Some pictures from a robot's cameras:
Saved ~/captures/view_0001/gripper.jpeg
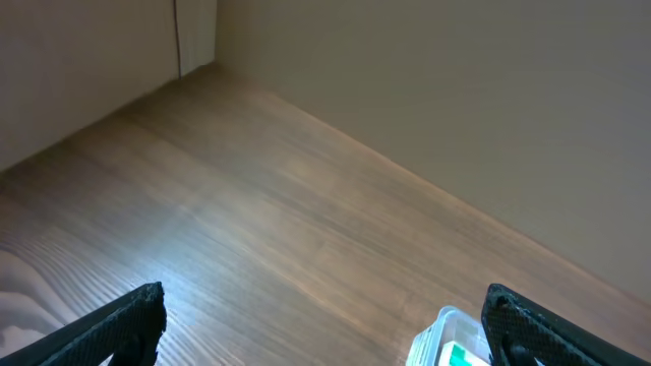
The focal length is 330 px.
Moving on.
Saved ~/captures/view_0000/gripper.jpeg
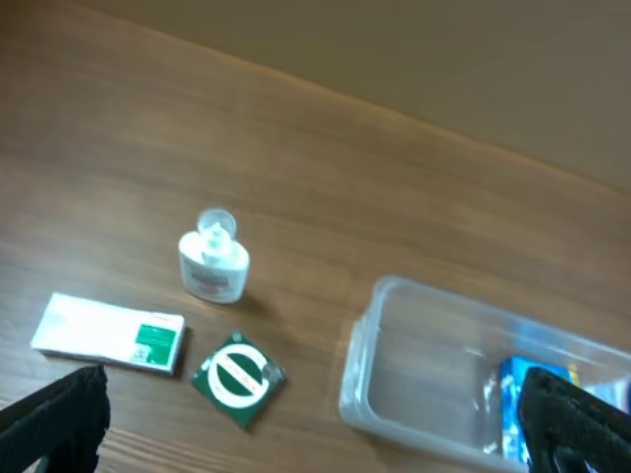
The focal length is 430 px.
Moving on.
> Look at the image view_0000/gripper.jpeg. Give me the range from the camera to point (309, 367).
Approx. 0.437 metres.
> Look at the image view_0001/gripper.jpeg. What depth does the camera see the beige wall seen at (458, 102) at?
Approx. 0.610 metres.
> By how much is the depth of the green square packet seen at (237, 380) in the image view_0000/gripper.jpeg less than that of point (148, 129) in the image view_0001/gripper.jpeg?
0.232 metres.
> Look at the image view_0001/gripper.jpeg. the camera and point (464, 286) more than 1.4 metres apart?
Nope.
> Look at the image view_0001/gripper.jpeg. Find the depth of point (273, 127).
Approx. 0.718 metres.
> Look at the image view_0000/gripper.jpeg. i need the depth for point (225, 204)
Approx. 0.506 metres.
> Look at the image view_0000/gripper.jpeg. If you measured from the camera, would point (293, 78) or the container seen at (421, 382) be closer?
The container seen at (421, 382).
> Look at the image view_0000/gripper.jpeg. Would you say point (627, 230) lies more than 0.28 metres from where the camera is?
Yep.
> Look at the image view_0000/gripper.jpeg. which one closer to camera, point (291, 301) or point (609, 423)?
Point (609, 423).
